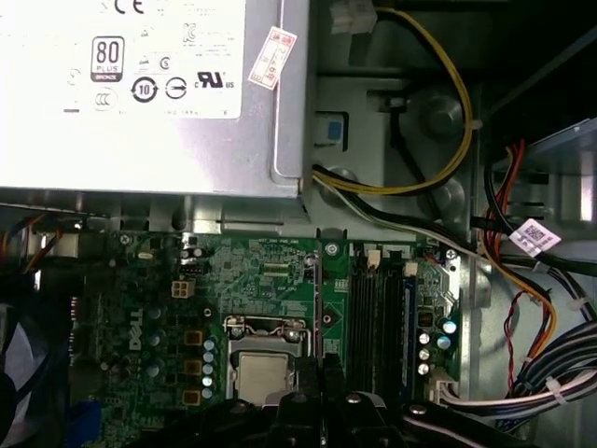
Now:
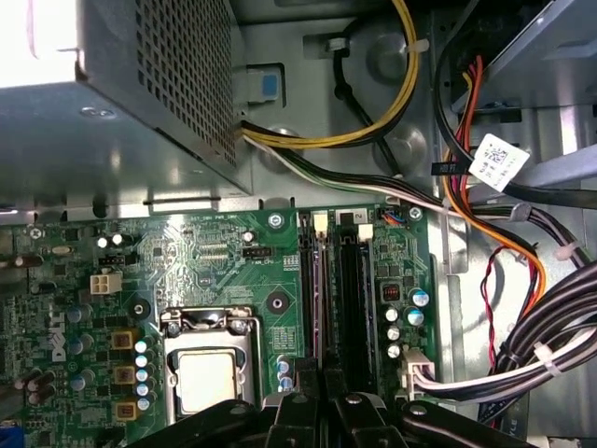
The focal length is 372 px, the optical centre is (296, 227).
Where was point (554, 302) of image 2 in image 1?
[564, 346]
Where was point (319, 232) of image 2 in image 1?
[371, 265]
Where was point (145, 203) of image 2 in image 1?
[217, 221]
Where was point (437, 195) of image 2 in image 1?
[469, 241]
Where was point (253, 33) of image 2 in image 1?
[323, 84]
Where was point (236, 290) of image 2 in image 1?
[292, 304]
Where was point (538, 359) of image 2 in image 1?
[548, 390]
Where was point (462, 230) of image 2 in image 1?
[487, 270]
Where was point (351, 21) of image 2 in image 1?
[409, 82]
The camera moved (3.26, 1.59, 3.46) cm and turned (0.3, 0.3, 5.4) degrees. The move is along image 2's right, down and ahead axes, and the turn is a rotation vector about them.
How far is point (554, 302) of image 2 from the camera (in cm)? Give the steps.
In image 1: (564, 346)
Lens distortion: small
With the camera's turn undone = (564, 346) rotated by (-0.3, -0.3, -5.4) degrees = (572, 322)
Parallax in y = 322 − 302 = 20 px
Pixels from centre = 322 − 227 = 95 px
Depth = (focal length × move down − pixels from centre × move ahead) ÷ parallax = (372 × 1.59 − 95 × 3.46) ÷ 20 = (591.48 − 328.7) ÷ 20 = 262.78 ÷ 20 = 13.1 cm
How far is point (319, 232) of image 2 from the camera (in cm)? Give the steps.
In image 1: (371, 265)
Lens distortion: small
With the camera's turn undone = (371, 265) rotated by (-0.3, -0.3, -5.4) degrees = (372, 260)
Parallax in x = 372 − 319 = 53 px
Pixels from centre = 372 − 296 = 76 px
Depth = (focal length × move right − pixels from centre × move ahead) ÷ parallax = (372 × 3.26 − 76 × 3.46) ÷ 53 = (1212.72 − 262.96) ÷ 53 = 949.76 ÷ 53 = 17.9 cm
